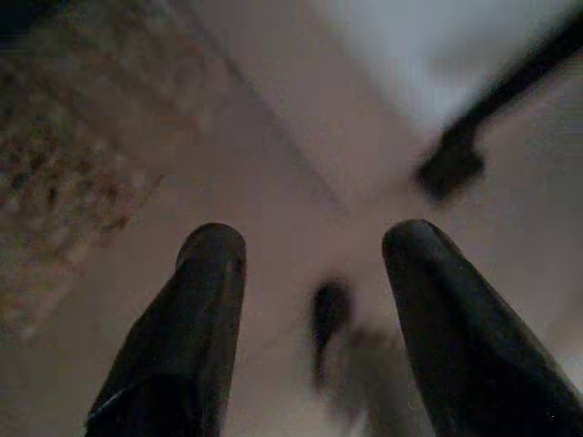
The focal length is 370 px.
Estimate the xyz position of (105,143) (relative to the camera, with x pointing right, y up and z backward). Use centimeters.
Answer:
(-35.4, 13.9, -69.7)

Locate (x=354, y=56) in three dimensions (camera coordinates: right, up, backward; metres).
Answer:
(0.049, 0.126, -0.291)

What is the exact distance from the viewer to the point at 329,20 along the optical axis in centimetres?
28.9

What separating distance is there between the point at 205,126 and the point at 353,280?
390 millimetres

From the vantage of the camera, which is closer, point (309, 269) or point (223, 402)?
point (223, 402)

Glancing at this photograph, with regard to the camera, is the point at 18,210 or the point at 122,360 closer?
the point at 122,360

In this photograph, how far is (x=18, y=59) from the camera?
816mm

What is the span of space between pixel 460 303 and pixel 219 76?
71.0 cm

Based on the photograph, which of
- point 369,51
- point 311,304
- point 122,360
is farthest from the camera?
point 311,304

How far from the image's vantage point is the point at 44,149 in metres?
0.70

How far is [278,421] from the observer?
61.2 cm

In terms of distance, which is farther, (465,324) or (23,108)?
(23,108)

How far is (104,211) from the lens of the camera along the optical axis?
666mm

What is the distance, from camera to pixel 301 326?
63.1 centimetres

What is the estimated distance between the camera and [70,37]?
0.82 meters

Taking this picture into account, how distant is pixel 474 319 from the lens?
0.205ft

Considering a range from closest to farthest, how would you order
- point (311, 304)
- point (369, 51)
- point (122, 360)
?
point (122, 360), point (369, 51), point (311, 304)

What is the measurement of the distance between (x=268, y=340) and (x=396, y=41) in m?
0.52

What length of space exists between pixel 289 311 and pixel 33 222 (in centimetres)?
48.6

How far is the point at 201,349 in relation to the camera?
59mm

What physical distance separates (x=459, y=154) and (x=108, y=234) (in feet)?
2.07

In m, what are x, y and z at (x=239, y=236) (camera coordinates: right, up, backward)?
(-0.014, -0.005, -0.100)
